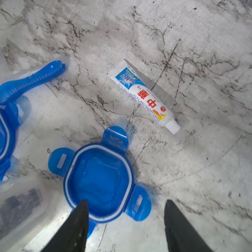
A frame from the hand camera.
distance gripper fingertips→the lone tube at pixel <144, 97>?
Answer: Approximately 114 millimetres.
